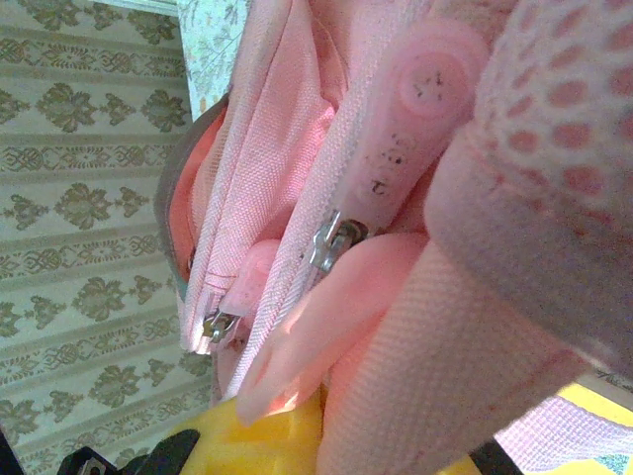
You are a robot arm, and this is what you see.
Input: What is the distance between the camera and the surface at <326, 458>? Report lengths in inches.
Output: approx. 2.2 inches
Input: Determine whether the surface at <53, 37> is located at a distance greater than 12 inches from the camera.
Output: yes
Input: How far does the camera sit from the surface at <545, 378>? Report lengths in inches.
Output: approx. 2.0 inches
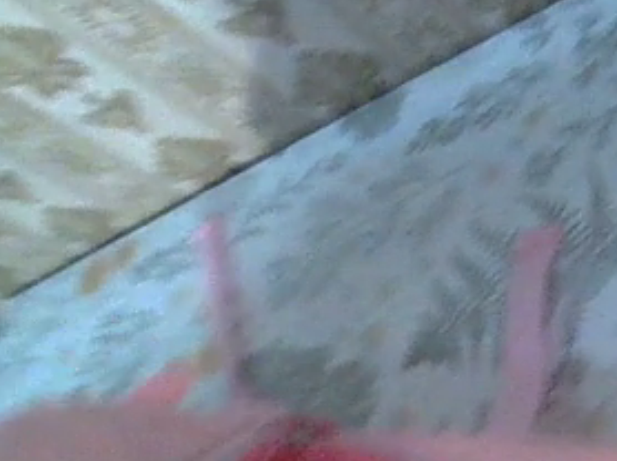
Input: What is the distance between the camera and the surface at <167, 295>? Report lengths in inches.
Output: approx. 26.2 inches
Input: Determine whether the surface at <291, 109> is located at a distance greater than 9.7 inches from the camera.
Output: yes
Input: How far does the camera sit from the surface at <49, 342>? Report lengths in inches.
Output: approx. 30.1 inches
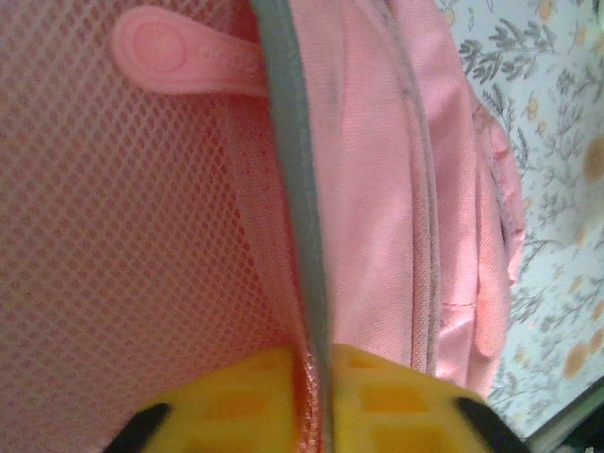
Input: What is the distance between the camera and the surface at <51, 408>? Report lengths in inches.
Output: approx. 3.6 inches
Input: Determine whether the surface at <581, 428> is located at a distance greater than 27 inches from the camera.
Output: no
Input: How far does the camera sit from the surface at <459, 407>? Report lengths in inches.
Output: approx. 2.4 inches
